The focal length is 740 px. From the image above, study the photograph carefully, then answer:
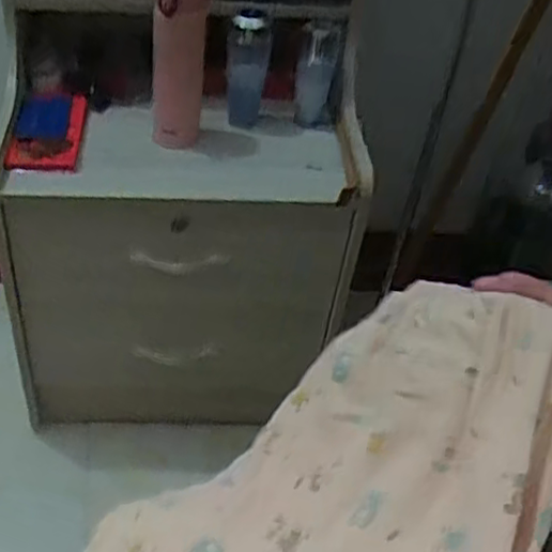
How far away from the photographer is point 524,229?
4.038 ft

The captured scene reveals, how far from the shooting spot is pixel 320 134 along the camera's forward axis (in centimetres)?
112.5

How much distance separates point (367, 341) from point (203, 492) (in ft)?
0.52

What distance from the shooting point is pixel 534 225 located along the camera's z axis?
1.22 meters

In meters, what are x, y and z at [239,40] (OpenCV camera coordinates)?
(-0.053, -0.309, 1.035)

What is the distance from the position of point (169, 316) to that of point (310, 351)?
25.2 cm

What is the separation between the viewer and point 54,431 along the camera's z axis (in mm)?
1201

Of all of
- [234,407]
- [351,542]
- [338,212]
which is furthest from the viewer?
[234,407]

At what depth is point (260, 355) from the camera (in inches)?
47.90

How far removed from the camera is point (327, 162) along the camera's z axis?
1.06 metres

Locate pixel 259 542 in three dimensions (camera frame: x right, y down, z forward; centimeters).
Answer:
(-1.0, 17.1, 46.3)

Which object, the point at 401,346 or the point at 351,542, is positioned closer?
the point at 351,542

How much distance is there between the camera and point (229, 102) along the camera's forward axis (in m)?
1.09

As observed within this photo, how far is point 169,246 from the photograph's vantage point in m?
1.02

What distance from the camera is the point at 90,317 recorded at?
1106 mm

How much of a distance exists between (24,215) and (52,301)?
0.16 meters

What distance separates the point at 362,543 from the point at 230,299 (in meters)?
0.70

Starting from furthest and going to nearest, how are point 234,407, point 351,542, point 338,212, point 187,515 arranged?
1. point 234,407
2. point 338,212
3. point 187,515
4. point 351,542

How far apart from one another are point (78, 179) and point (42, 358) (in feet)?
1.10

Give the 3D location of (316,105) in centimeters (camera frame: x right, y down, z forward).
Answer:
(5.3, -24.0, 112.1)

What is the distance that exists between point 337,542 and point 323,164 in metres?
0.68

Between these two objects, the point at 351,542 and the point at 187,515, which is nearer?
the point at 351,542

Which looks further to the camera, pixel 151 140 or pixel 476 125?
pixel 476 125
